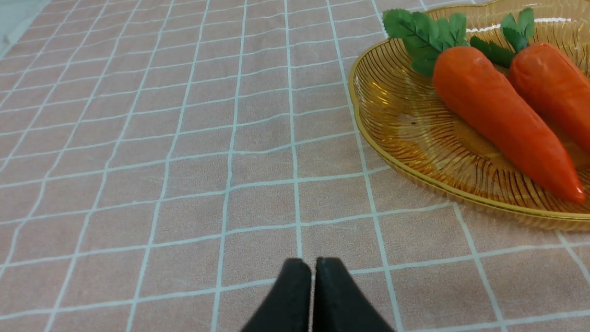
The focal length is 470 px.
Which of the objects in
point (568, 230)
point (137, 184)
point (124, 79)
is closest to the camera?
point (568, 230)

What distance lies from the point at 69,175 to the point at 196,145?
0.098 meters

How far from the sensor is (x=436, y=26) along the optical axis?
360 mm

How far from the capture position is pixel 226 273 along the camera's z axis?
0.885 ft

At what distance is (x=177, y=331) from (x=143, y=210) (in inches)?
3.99

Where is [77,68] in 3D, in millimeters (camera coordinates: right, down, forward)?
(-228, -102, 501)

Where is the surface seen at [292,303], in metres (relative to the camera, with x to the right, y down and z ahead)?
(0.000, 0.026, 0.090)

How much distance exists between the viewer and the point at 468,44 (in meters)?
0.362

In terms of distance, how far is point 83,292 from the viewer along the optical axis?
27.6 cm

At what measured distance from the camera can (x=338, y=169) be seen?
321 mm

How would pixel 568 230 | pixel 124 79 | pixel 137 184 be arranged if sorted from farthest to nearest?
pixel 124 79 → pixel 137 184 → pixel 568 230

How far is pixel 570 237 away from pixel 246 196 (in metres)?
0.192

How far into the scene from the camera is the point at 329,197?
302mm

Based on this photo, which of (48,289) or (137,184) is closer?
(48,289)

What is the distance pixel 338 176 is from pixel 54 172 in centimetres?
22.2

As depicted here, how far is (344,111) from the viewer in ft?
1.213

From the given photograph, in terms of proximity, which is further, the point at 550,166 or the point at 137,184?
the point at 137,184

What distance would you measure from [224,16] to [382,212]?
0.345m

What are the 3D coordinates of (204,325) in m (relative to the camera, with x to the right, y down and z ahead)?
(-0.047, 0.084, 0.247)

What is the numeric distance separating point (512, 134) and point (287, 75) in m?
0.205

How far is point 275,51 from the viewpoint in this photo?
1.511ft

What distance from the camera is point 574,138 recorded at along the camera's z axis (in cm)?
28.6
